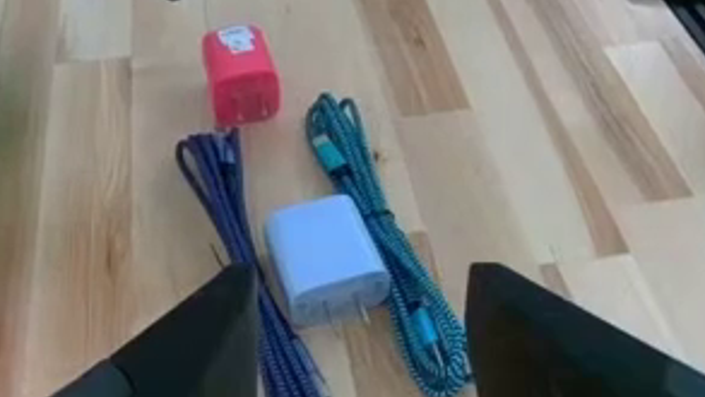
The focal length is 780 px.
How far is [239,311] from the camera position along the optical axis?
0.288ft

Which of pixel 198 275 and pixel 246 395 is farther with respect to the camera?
pixel 198 275

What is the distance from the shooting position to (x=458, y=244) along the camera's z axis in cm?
36.0

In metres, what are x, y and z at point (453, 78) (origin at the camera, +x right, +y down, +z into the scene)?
(0.055, -0.067, 0.433)

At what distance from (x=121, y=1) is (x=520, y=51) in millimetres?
242

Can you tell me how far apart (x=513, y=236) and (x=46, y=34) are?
290 mm

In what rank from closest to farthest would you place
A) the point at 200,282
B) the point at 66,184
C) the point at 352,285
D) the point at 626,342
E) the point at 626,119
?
the point at 626,342
the point at 352,285
the point at 200,282
the point at 66,184
the point at 626,119

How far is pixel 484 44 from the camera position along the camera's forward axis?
45.2 cm

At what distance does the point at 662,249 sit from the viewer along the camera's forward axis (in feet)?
1.191

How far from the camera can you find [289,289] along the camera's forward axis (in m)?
0.312

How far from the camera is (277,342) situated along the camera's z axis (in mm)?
308

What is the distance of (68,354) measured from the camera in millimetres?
317

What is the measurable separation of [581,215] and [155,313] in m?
0.200

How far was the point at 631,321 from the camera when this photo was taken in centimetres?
33.9

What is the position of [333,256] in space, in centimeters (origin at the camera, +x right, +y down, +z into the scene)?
(-0.8, 2.3, 32.0)

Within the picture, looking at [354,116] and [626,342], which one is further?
[354,116]

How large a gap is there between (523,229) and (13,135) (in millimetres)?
260
